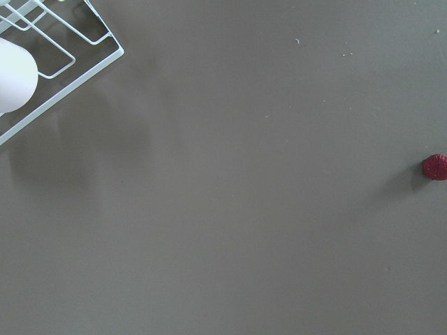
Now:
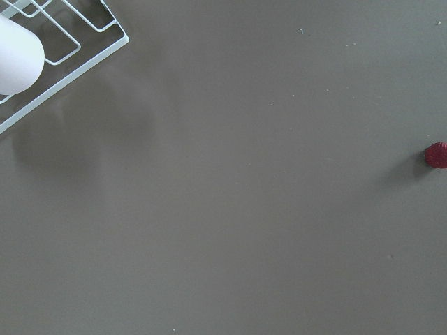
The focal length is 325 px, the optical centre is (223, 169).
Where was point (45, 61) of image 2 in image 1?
[40, 76]
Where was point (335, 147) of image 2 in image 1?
[332, 159]
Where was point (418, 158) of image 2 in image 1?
[415, 169]
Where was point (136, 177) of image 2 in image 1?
[132, 191]
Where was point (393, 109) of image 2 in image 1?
[391, 120]
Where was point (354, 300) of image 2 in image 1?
[351, 313]
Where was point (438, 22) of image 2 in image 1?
[437, 31]
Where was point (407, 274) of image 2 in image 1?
[404, 286]
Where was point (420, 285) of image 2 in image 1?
[418, 298]
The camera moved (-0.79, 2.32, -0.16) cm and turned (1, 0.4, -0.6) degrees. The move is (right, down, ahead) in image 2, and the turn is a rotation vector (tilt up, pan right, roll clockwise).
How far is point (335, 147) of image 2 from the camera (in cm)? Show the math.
Same point in image 1: (332, 159)
Lens distortion: small
With the camera's turn undone = (332, 159) rotated by (-1, -0.4, 0.6) degrees = (330, 166)
Disparity in y = 166 - 147 = 19 px
Pixels from centre = 166 - 169 = -3 px
Depth = (focal length * move down - pixels from centre * move ahead) / disparity = (325 * 2.32 - (-3) * (-0.16)) / 19 = (754 - 0.48) / 19 = 753.52 / 19 = 39.7 cm
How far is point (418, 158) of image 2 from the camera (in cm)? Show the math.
Same point in image 1: (415, 169)
Lens distortion: small
With the camera's turn undone = (415, 169) rotated by (-1, -0.4, 0.6) degrees = (412, 177)
Disparity in y = 177 - 158 = 19 px
Pixels from centre = 177 - 169 = 8 px
Depth = (focal length * move down - pixels from centre * move ahead) / disparity = (325 * 2.32 - 8 * (-0.16)) / 19 = (754 - (-1.28)) / 19 = 755.28 / 19 = 39.8 cm
